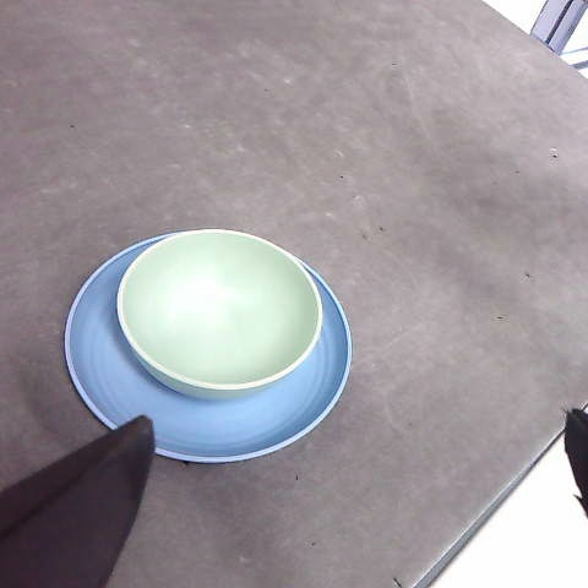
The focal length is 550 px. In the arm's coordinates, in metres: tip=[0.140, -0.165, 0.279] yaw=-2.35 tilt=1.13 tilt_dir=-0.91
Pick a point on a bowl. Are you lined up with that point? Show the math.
Bowl: pixel (221, 309)
Where the gripper would land, going straight down: below the image
Gap right in the image ≈ -0.052 m
Gap up in the image ≈ 0.239 m
Image right, in the arm's axes = (cos(yaw), sin(yaw)) = (cos(-2.35), sin(-2.35)) = (-0.703, -0.711)
Image up, in the arm's axes = (-sin(yaw), cos(yaw)) = (0.711, -0.703)
Move = gap right × image right + gap up × image up = -0.052 × (-0.703, -0.711) + 0.239 × (0.711, -0.703) = (0.206, -0.131) m
New position = tip + move = (0.140, -0.165) + (0.206, -0.131) = (0.346, -0.296) m
Length of the move = √(0.206² + (-0.131)²) = 0.244 m
Lined up (within 0.02 m)? 0.244 ≥ 0.02, so no
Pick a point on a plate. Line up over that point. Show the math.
Plate: pixel (196, 429)
Where the gripper would land, going straight down: below the image
Gap right in the image ≈ -0.050 m
Gap up in the image ≈ 0.130 m
Image right, in the arm's axes = (cos(yaw), sin(yaw)) = (cos(-2.35), sin(-2.35)) = (-0.703, -0.711)
Image up, in the arm's axes = (-sin(yaw), cos(yaw)) = (0.711, -0.703)
Move = gap right × image right + gap up × image up = -0.050 × (-0.703, -0.711) + 0.130 × (0.711, -0.703) = (0.128, -0.056) m
New position = tip + move = (0.140, -0.165) + (0.128, -0.056) = (0.268, -0.221) m
Length of the move = √(0.128² + (-0.056)²) = 0.140 m
Lined up before the move (within 0.02 m)? 0.140 ≥ 0.02, so no
